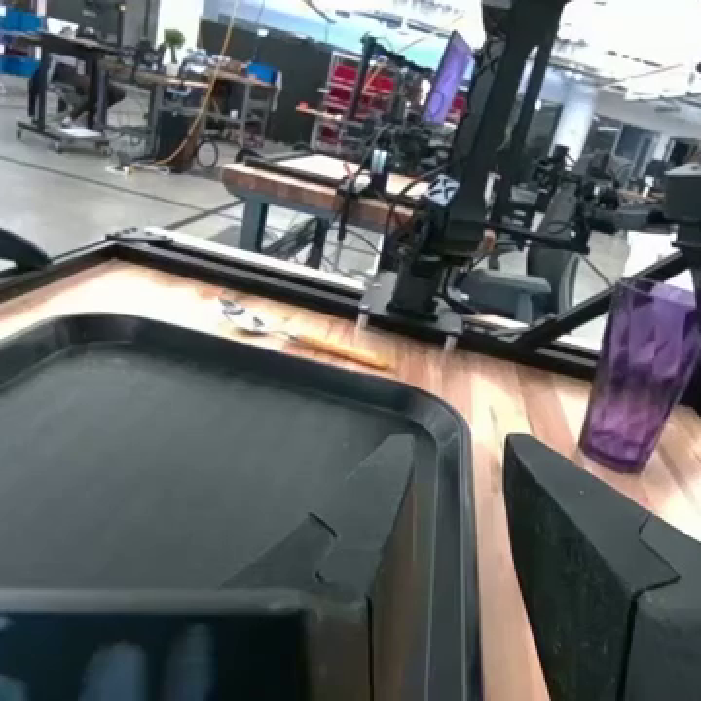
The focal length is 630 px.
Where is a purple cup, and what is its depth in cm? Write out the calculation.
Location: (643, 370)
Endpoints: (604, 467), (676, 286)
Size in pixels = √((676 - 604)² + (467 - 286)²) = 195 px
True size ≈ 16.9 cm
Depth = focal length × true size / size in pixels = 630 × 16.9 / 195 = 54.6 cm
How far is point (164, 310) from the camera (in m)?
0.65
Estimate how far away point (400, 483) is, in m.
0.08
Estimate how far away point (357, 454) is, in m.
0.47
